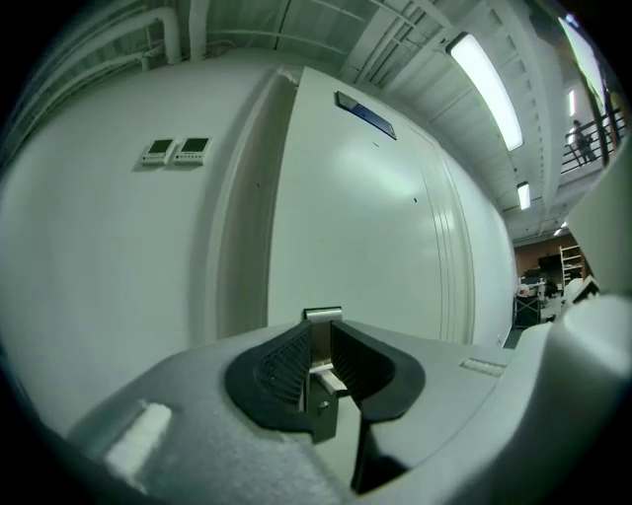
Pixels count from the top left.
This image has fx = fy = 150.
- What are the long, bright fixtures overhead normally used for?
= Lighting the room
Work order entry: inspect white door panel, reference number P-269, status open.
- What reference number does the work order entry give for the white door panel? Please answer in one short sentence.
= The reference number given is P-269.
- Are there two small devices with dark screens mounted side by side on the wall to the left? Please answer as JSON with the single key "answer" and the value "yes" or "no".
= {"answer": "yes"}
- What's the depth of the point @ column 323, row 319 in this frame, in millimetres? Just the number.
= 226
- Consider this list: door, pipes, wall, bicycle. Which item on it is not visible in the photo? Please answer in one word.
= Bicycle
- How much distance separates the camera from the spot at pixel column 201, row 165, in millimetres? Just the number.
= 264
